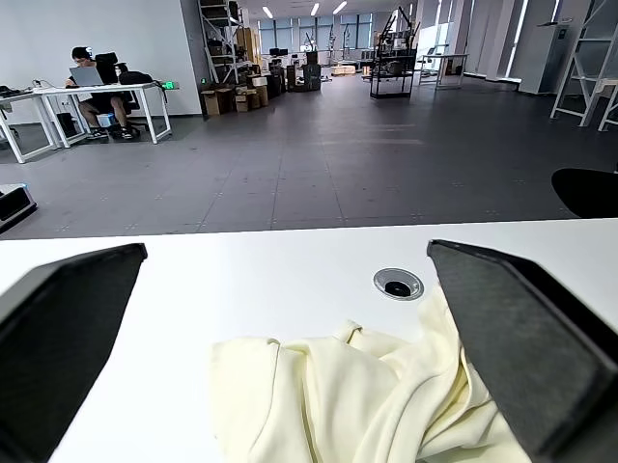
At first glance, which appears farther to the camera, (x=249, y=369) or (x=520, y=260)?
(x=249, y=369)

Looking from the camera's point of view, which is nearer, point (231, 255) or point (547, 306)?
point (547, 306)

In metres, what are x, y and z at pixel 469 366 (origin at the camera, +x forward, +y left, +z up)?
(0.270, -0.148, -0.112)

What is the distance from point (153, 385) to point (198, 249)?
0.247 m

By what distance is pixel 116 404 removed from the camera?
0.262m

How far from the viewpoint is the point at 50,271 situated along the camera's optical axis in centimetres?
6.1

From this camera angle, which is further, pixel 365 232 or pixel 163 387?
pixel 365 232

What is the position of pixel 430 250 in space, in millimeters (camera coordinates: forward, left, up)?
(99, -41, -2)

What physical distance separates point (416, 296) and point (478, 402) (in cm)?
13.9

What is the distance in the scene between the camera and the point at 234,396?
26.2cm

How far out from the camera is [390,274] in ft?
1.338

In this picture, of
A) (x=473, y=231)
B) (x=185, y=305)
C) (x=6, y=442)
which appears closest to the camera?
(x=6, y=442)

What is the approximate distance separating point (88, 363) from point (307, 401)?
22.0cm

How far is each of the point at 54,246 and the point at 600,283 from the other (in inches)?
32.81

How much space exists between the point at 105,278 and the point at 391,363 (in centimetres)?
26.5

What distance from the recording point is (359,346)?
0.994ft

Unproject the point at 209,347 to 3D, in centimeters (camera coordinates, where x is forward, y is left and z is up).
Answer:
(31.1, 10.6, -11.0)

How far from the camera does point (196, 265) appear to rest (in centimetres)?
44.5

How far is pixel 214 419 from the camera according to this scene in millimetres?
246

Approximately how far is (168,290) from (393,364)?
30.0 cm

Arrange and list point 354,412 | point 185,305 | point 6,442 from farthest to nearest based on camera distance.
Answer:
point 185,305
point 354,412
point 6,442

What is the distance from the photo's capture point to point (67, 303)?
63 millimetres

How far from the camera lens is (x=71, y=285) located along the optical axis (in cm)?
6.5
